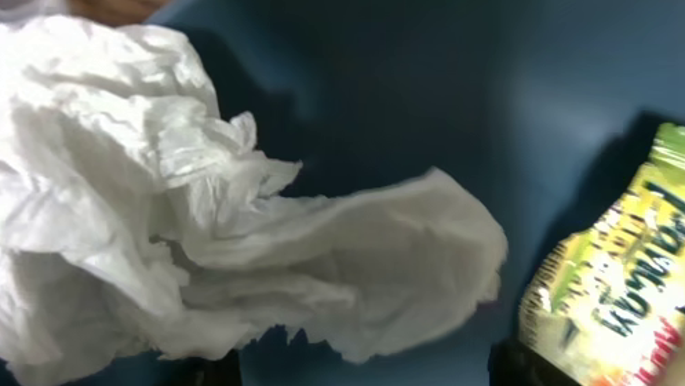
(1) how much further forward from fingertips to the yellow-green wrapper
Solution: 29 mm
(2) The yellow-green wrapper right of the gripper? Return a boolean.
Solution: true
